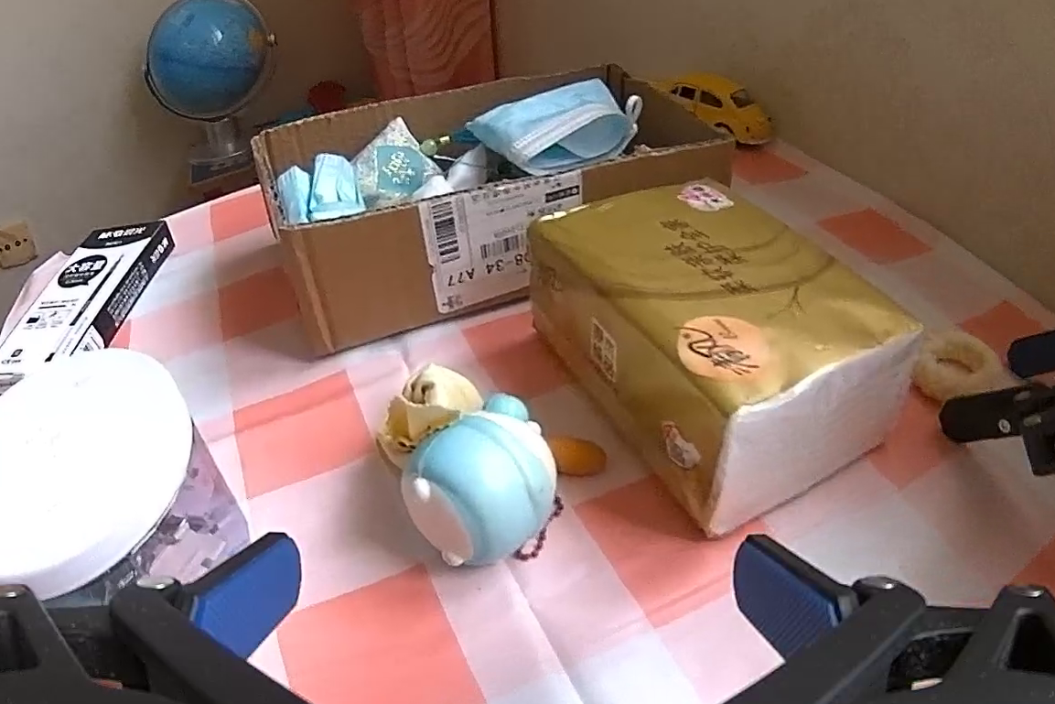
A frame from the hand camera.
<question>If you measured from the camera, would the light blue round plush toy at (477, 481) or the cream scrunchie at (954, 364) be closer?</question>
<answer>light blue round plush toy</answer>
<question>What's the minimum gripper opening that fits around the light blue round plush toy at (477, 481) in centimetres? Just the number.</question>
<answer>4.7</answer>
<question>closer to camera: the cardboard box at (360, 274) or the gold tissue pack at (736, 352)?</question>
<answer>gold tissue pack</answer>
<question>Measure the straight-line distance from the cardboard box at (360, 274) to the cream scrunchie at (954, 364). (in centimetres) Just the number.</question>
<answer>27.4</answer>
